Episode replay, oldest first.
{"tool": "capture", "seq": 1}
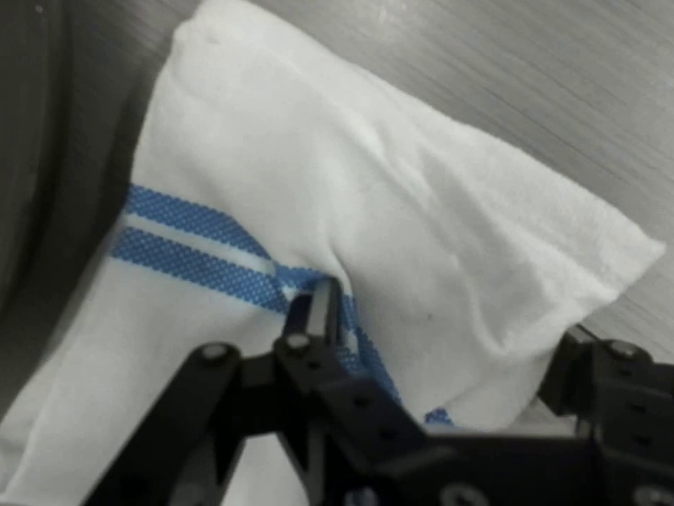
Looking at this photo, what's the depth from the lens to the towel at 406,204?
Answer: ~147 mm
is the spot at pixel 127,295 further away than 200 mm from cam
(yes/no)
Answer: no
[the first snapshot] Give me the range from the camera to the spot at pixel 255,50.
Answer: ~146 mm
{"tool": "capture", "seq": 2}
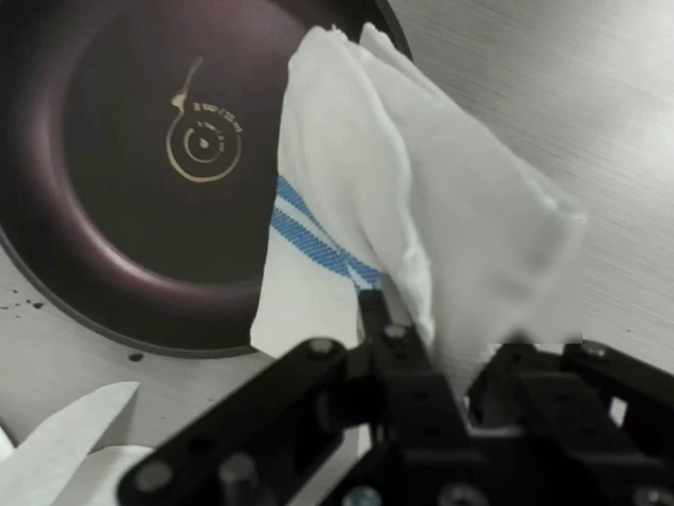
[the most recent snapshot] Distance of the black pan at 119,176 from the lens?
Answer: ~405 mm
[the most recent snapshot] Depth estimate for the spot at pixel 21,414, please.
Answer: ~448 mm
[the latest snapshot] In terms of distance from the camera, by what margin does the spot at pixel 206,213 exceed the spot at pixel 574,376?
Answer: ~307 mm
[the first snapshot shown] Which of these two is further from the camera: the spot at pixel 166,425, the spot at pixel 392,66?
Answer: the spot at pixel 392,66
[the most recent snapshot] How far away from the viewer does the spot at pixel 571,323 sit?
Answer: ~434 mm
